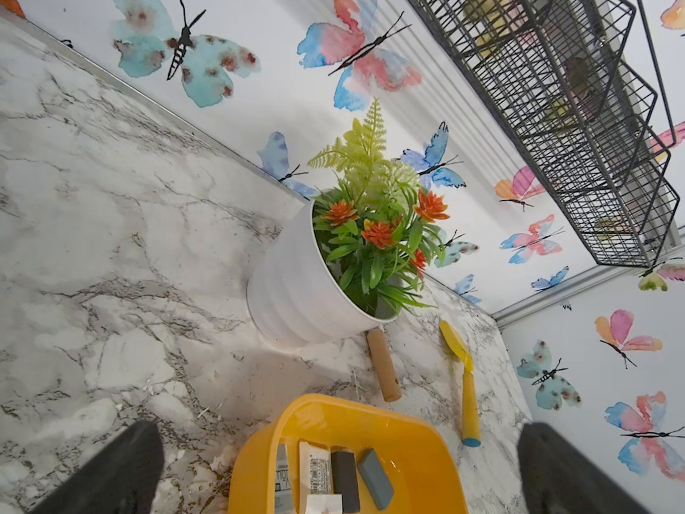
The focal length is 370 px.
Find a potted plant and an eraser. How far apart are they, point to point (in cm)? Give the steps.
Potted plant: pixel (337, 277), depth: about 32.2 cm
Eraser: pixel (371, 469), depth: about 36.2 cm
Difference across the image: about 18.2 cm
Depth difference = 36.2 - 32.2 = 4.0 cm
Total distance = sqrt(difference across the image^2 + depth difference^2) = sqrt(18.2^2 + 4.0^2) = 18.6 cm
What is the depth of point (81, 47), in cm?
39.2
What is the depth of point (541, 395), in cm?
86.6
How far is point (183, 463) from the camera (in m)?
0.262
